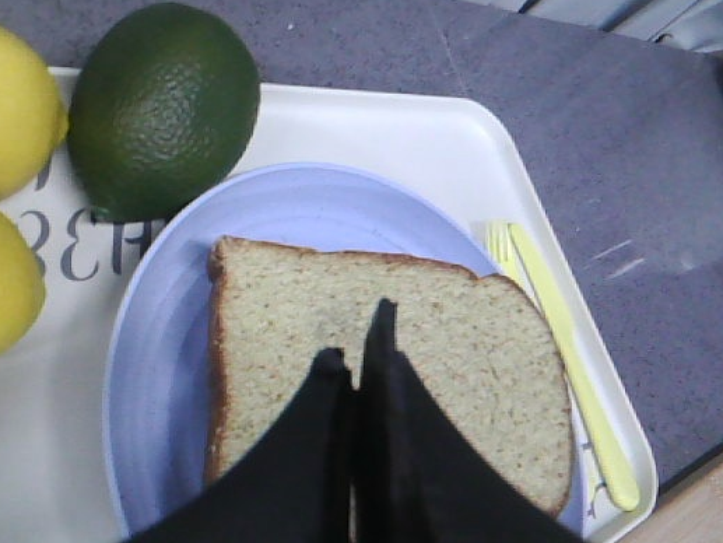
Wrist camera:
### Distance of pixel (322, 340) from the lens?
About 255 mm from the camera.

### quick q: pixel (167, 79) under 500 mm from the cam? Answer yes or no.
yes

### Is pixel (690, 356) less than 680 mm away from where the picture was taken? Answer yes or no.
yes

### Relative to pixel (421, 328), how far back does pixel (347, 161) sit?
About 100 mm.

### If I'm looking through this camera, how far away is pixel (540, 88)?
I'd say 540 mm.

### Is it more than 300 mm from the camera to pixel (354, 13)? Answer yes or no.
yes

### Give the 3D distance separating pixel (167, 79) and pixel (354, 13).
About 227 mm apart.

